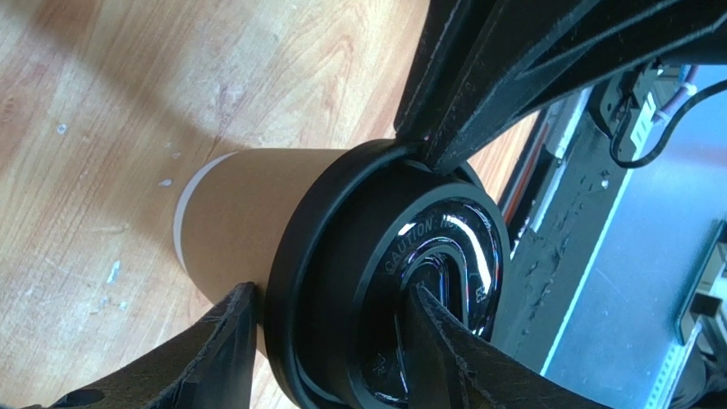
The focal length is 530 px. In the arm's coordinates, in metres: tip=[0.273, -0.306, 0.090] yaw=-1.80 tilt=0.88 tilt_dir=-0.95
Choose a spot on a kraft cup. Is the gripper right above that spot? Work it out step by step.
Kraft cup: pixel (232, 218)
Where the gripper would land: (329, 302)
Gap right in the picture ≈ -0.012 m
Gap up in the picture ≈ 0.020 m
Picture right, in the arm's axes = (cos(yaw), sin(yaw)) = (cos(-1.80), sin(-1.80)) = (-0.227, -0.974)
Picture up, in the arm's axes = (-sin(yaw), cos(yaw)) = (0.974, -0.227)
Move = gap right × picture right + gap up × picture up = -0.012 × (-0.227, -0.974) + 0.020 × (0.974, -0.227) = (0.022, 0.007) m
Goal = tip + move = (0.273, -0.306) + (0.022, 0.007) = (0.295, -0.299) m
Length of the move = √(0.022² + 0.007²) = 0.023 m
Lined up (within 0.02 m)? 0.023 ≥ 0.02, so no
